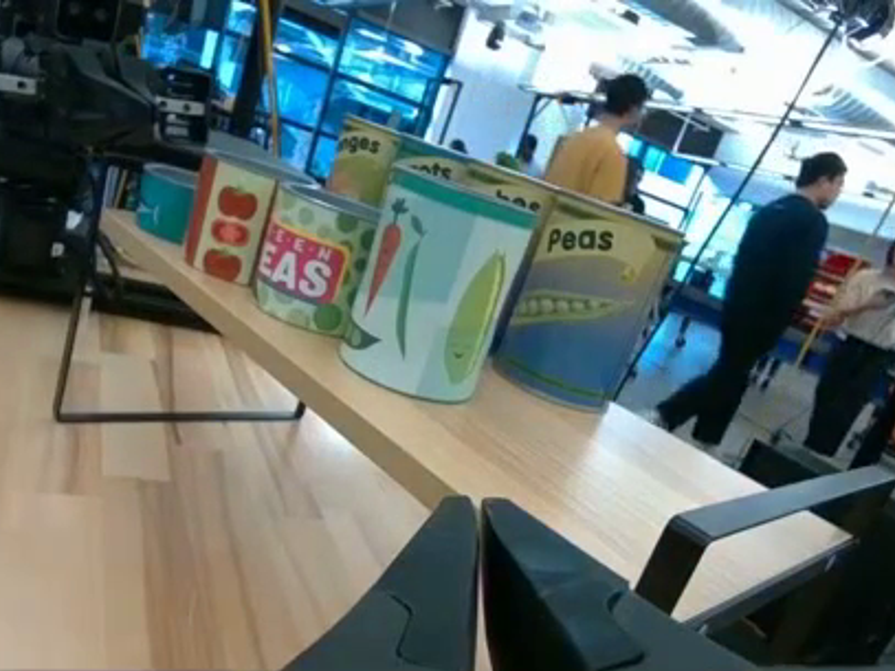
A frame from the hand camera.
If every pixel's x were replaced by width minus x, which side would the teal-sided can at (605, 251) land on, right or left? left
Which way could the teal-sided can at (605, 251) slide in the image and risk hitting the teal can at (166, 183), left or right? left
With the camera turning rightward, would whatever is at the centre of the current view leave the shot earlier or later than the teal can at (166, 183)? later
